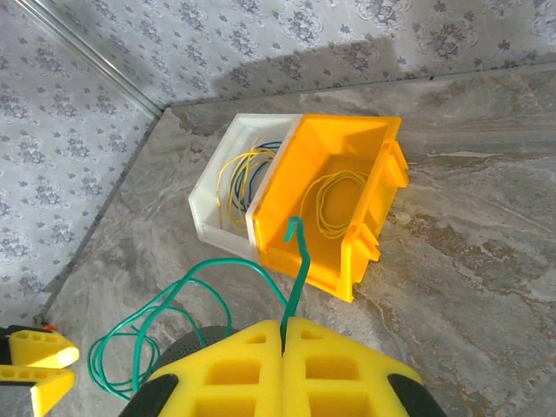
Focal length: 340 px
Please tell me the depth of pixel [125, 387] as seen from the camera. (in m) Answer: 0.461
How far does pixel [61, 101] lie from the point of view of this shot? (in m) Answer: 0.687
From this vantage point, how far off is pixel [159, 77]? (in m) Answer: 0.722
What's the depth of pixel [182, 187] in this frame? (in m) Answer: 0.611
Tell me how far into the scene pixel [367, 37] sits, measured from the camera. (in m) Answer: 0.439
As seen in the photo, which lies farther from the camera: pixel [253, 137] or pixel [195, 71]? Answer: pixel [195, 71]
